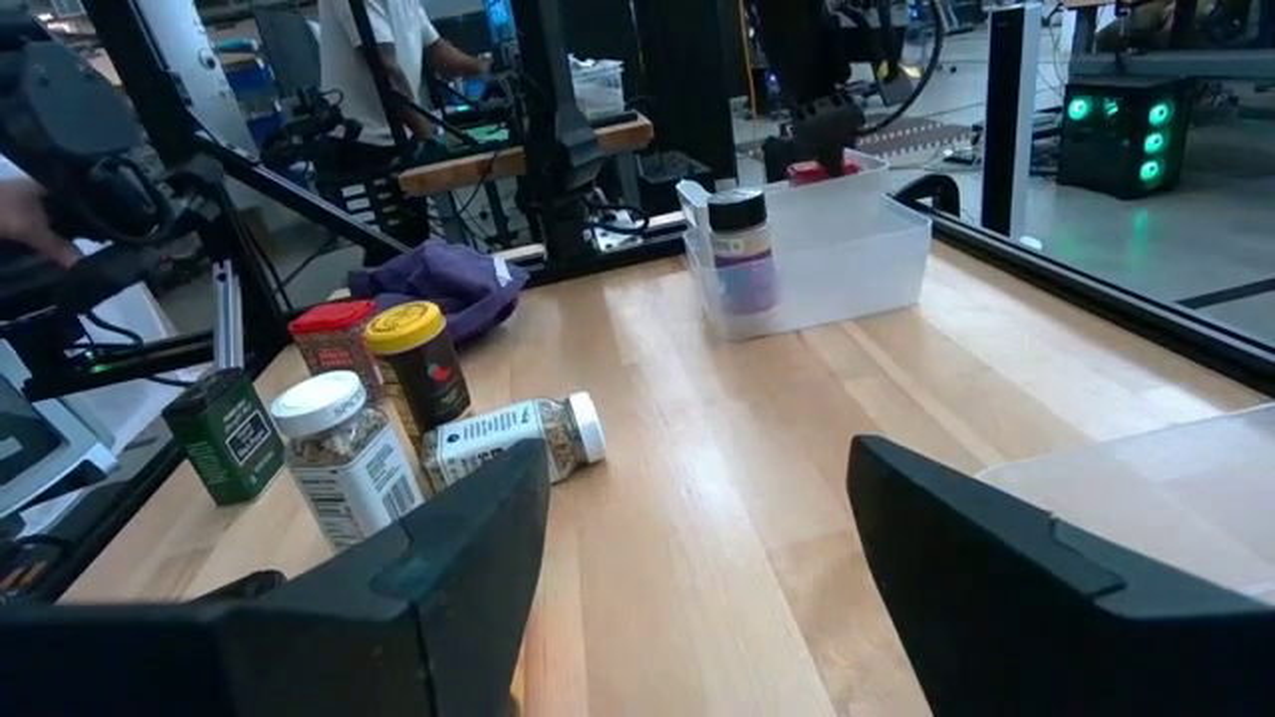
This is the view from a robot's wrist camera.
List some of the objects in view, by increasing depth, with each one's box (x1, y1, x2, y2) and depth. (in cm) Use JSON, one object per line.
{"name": "translucent plastic lid", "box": [980, 406, 1275, 603], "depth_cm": 30.5}
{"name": "spice jar with white lid", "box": [271, 370, 424, 550], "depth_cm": 33.6}
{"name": "spice jar with white lid", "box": [420, 392, 606, 492], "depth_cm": 40.0}
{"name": "jar with yellow lid", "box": [363, 301, 470, 450], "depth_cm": 40.2}
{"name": "green spice tin", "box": [163, 368, 285, 506], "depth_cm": 44.8}
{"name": "clear plastic bin", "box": [685, 171, 930, 341], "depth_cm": 50.4}
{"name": "red spice tin", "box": [289, 301, 384, 402], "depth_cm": 54.0}
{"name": "purple cloth", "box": [349, 239, 530, 343], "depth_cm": 62.7}
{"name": "black computer tower", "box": [1058, 76, 1189, 199], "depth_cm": 316.6}

